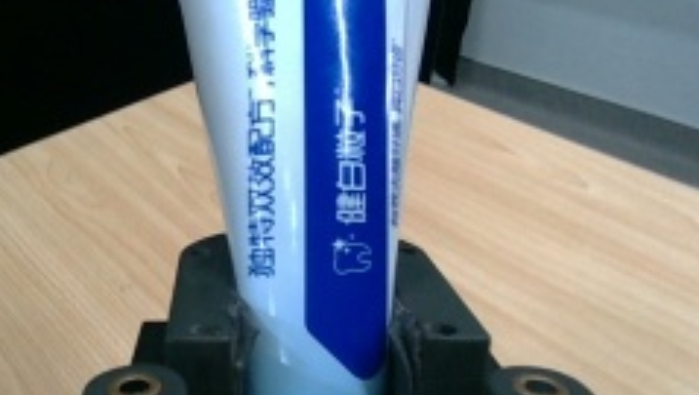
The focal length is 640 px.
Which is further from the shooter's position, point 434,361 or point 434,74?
point 434,74

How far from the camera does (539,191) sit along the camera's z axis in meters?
0.395

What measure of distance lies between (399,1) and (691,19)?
4.922ft

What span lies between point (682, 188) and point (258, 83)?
382 millimetres

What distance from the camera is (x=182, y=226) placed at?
0.358 meters

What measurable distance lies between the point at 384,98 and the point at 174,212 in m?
0.314

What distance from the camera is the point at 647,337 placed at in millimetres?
304

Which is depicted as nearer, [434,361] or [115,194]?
[434,361]

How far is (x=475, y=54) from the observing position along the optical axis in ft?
5.551

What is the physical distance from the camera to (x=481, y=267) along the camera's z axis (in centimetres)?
33.9

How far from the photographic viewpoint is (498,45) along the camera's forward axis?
1.647 metres

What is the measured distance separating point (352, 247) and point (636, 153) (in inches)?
60.81

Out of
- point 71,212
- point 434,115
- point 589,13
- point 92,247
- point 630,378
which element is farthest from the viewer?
point 589,13

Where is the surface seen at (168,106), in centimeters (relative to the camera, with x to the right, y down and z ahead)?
(-13.9, -7.0, 47.7)

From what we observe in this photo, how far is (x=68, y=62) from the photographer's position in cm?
73.7

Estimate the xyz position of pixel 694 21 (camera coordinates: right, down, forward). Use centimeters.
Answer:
(65.6, -33.5, 138.8)

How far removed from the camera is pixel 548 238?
1.182 ft

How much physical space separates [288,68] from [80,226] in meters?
0.321

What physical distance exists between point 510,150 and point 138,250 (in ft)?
0.794

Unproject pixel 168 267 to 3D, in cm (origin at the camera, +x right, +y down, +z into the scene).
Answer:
(-9.7, 3.7, 32.9)

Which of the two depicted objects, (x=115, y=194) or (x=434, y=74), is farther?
(x=434, y=74)

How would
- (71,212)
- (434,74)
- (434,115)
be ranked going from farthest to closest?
(434,74) > (434,115) > (71,212)

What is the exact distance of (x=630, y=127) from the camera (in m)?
1.533
